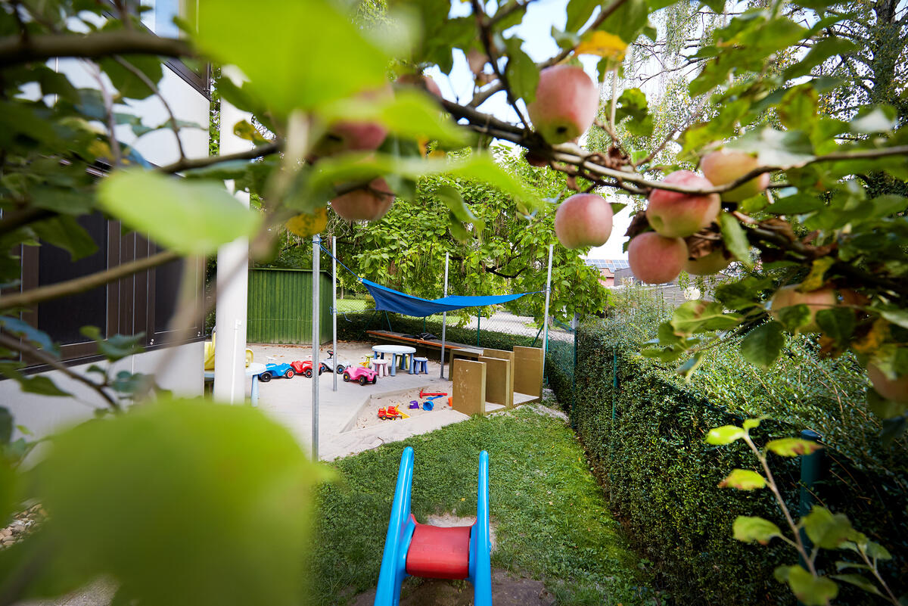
Looking through the camera, the red apple at (564, 104) is about 441 millimetres away.
The red apple at (564, 104) measures 70 millimetres across.
